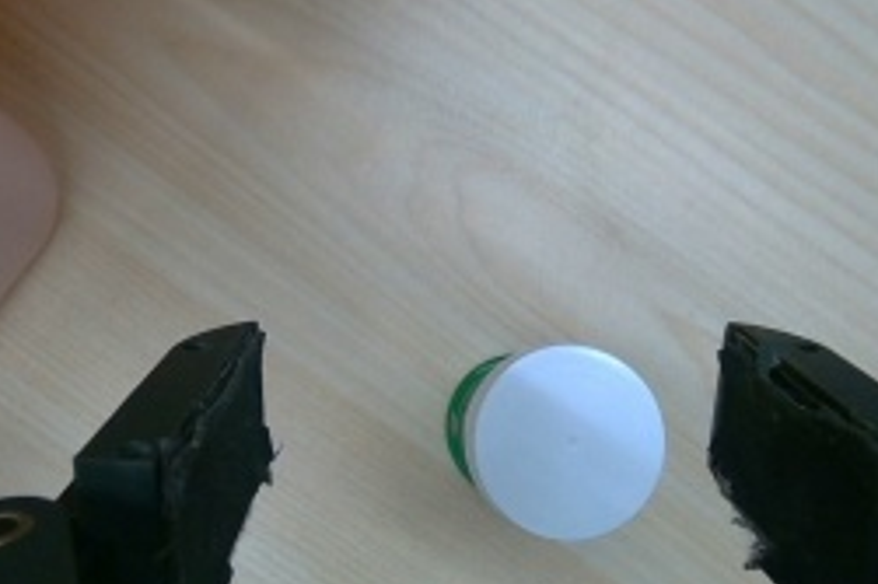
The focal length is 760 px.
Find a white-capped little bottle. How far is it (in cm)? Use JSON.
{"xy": [557, 438], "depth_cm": 15.3}
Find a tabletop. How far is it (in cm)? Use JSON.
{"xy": [659, 117], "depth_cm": 21.8}
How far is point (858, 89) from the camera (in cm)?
22.4
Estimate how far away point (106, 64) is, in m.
0.207
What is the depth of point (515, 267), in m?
0.211
